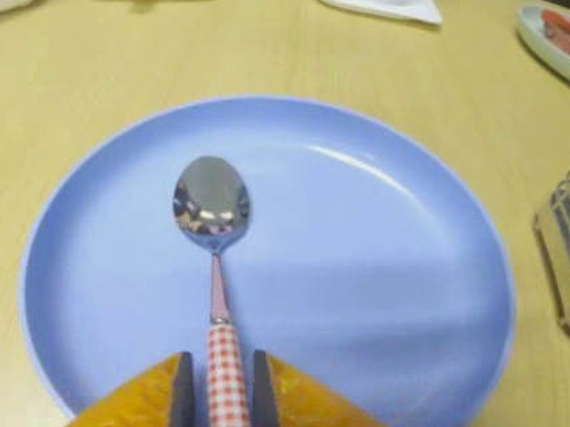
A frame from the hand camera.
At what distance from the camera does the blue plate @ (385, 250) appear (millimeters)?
The camera is 196 millimeters from the blue plate @ (385, 250).

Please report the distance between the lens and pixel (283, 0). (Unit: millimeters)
That's 389 millimeters.

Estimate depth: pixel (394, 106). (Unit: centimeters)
I'd estimate 28.9 centimeters.

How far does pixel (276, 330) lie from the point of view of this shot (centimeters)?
That's 16.7 centimeters.

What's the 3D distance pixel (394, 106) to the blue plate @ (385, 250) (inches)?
roughly 5.6 inches

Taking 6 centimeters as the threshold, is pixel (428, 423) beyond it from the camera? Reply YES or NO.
YES

